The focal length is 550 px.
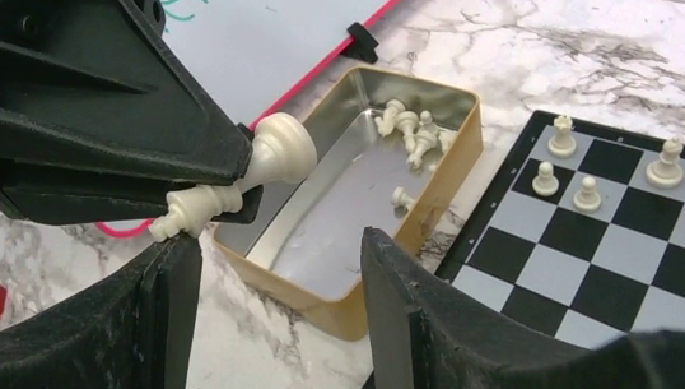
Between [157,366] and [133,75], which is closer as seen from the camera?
[157,366]

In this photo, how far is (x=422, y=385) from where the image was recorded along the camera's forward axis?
78 millimetres

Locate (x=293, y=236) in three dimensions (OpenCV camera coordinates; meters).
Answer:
(-0.038, 0.032, 0.423)

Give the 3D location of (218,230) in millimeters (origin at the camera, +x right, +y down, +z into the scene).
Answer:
(-89, 25, 388)

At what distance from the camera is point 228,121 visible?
0.449 ft

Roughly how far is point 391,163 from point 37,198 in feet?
1.041

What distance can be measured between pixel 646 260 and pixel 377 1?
0.330m

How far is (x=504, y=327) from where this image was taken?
0.084m

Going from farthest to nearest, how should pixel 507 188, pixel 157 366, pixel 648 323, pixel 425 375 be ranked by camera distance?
1. pixel 507 188
2. pixel 648 323
3. pixel 157 366
4. pixel 425 375

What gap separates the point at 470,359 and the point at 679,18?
1.673 feet

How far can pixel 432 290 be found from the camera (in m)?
0.101

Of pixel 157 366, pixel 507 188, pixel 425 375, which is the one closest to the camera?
pixel 425 375

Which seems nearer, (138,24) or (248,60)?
(138,24)

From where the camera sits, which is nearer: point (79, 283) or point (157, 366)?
point (157, 366)

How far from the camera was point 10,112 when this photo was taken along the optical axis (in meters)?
0.128

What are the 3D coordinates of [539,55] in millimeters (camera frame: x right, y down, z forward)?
(167, -119, 482)

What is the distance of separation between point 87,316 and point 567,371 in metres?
0.071

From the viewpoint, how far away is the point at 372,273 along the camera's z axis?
0.415ft

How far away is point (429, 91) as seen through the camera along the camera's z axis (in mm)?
429

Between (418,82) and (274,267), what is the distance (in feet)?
0.585

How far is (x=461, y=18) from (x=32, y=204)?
467mm

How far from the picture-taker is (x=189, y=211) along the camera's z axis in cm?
13.0

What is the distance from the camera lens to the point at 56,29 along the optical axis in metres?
0.152
